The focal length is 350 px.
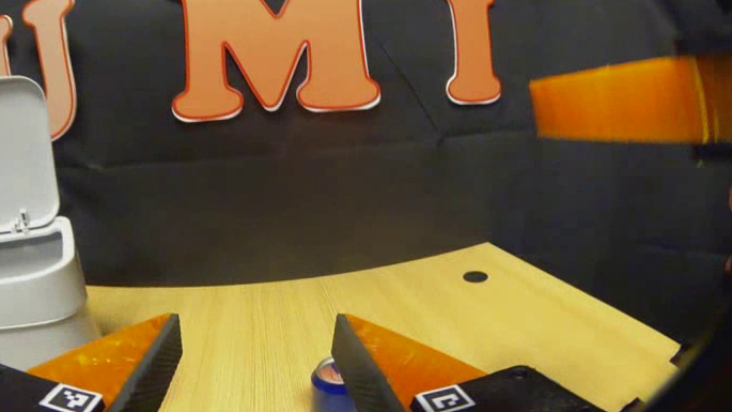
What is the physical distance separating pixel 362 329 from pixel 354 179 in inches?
21.20

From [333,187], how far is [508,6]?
63.7 centimetres

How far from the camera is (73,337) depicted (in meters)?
0.20

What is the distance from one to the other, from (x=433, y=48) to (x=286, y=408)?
731 mm

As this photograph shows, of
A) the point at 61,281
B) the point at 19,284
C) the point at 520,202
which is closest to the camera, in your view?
the point at 19,284

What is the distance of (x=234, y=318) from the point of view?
57.9 centimetres

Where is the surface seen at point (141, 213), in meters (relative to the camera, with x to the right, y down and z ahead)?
(-0.427, 0.030, 0.558)

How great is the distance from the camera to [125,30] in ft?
1.35

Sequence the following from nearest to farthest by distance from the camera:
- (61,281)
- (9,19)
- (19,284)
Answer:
(19,284) → (61,281) → (9,19)

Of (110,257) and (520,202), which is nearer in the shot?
(110,257)

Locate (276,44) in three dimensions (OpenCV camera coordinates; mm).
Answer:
(-139, -312, 507)

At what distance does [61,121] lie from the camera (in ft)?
1.39

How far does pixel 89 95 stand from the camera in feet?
1.42

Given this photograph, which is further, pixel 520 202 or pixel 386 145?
pixel 520 202

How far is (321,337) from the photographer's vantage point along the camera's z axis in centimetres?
54.5

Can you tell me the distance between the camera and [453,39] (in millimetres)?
621

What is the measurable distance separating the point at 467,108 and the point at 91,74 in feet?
2.49

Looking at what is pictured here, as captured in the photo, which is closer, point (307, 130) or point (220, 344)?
point (220, 344)

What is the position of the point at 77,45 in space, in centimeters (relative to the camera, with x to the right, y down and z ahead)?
(-50.3, -32.5, 38.4)

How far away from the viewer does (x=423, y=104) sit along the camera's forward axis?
2.123 feet

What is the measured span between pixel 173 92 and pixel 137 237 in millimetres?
344

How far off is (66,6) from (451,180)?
869mm

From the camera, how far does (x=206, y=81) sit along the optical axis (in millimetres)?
497
